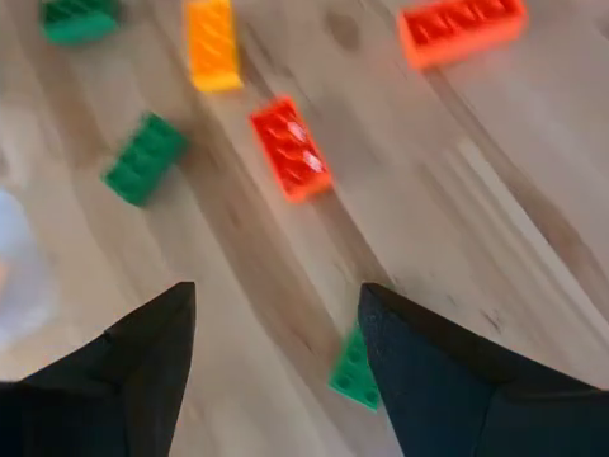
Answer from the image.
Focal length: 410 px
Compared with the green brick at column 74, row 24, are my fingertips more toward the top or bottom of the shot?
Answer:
Bottom
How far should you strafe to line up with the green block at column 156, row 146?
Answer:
Left: 3 inches
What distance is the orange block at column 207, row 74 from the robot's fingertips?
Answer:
9 inches
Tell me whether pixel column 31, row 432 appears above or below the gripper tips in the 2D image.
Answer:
Below
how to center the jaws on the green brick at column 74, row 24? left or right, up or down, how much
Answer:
Left: 6 inches and up: 4 inches
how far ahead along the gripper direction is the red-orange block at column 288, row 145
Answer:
7 inches
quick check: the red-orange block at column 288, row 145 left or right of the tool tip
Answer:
Right
